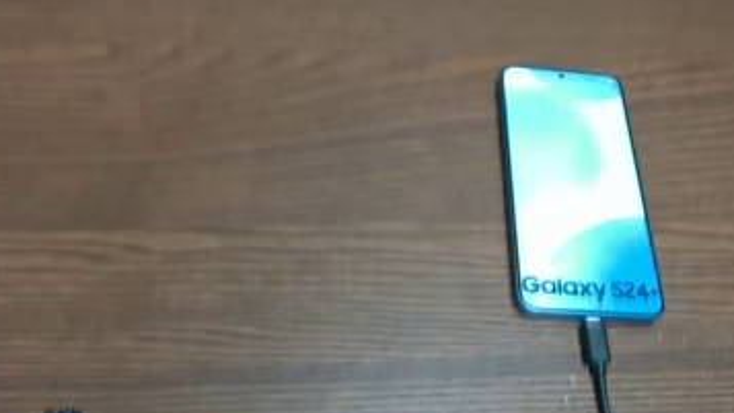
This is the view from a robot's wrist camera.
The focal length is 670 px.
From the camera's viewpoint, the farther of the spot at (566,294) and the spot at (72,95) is the spot at (72,95).
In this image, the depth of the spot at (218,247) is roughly 13.0 inches.
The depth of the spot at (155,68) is 15.2 inches.
